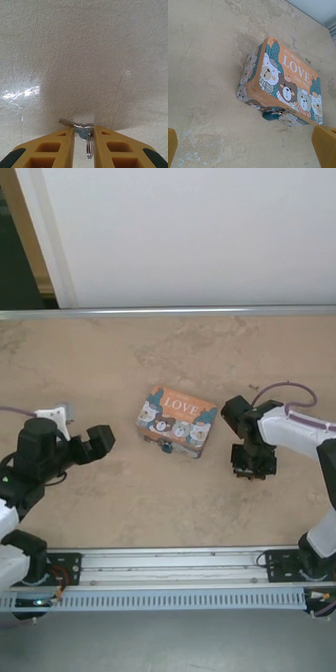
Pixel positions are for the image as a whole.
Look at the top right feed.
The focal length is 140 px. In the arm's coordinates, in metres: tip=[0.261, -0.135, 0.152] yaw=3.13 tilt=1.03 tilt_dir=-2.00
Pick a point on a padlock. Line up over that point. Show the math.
Padlock: pixel (273, 113)
Going straight down, the gripper lands at: (189, 140)
Error right in the image ≈ 0.141 m
Error up in the image ≈ 0.052 m
Image right, in the arm's axes = (cos(yaw), sin(yaw)) = (cos(3.13), sin(3.13)) = (-1.000, 0.012)
Image up, in the arm's axes = (-sin(yaw), cos(yaw)) = (-0.012, -1.000)
Move = error right * image right + error up * image up = 0.141 * (-1.000, 0.012) + 0.052 * (-0.012, -1.000) = (-0.142, -0.050) m
Target = tip + move = (0.261, -0.135) + (-0.142, -0.050) = (0.119, -0.185) m
Distance to move = sqrt((-0.142)^2 + (-0.050)^2) = 0.151 m
Lined up to begin with (within 0.02 m)? 0.151 >= 0.02, so no
